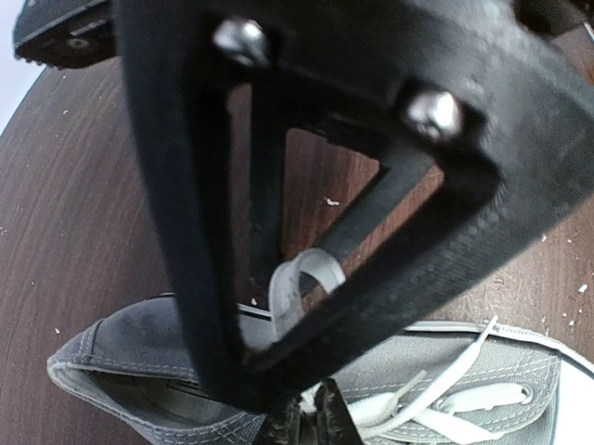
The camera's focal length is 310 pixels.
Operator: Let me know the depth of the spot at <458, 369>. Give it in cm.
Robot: The depth is 10.0 cm.
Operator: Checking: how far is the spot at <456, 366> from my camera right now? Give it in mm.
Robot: It's roughly 102 mm from the lens.
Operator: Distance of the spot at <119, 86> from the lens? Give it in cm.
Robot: I'd say 24.0 cm.
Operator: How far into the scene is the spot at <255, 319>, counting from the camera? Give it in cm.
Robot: I'd estimate 12.4 cm.
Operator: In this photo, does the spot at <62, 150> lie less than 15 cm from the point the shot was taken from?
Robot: no
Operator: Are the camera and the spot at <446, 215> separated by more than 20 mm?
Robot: yes
